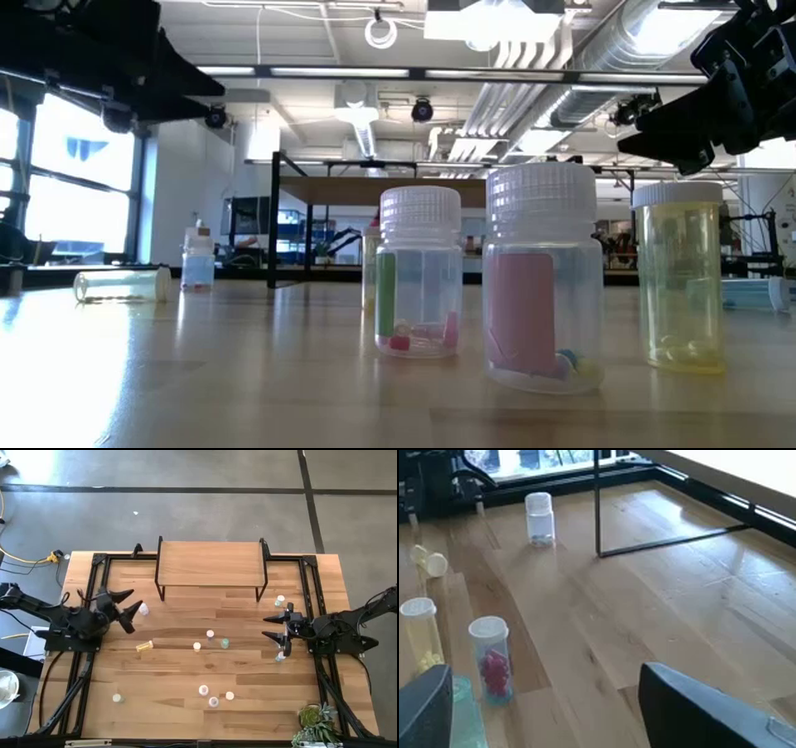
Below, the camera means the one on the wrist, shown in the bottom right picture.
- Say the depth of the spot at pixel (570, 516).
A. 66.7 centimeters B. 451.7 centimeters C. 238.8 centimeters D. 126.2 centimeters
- A. 66.7 centimeters
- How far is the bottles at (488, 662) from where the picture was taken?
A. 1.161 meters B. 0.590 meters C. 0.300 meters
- C. 0.300 meters
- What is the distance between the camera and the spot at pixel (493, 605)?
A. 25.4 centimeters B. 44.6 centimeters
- B. 44.6 centimeters
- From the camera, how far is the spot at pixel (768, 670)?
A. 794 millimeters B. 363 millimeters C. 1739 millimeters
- B. 363 millimeters
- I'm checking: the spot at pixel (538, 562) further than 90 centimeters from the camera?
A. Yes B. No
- B. No
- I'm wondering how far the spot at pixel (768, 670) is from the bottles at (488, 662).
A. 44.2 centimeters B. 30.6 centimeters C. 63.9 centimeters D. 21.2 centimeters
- D. 21.2 centimeters
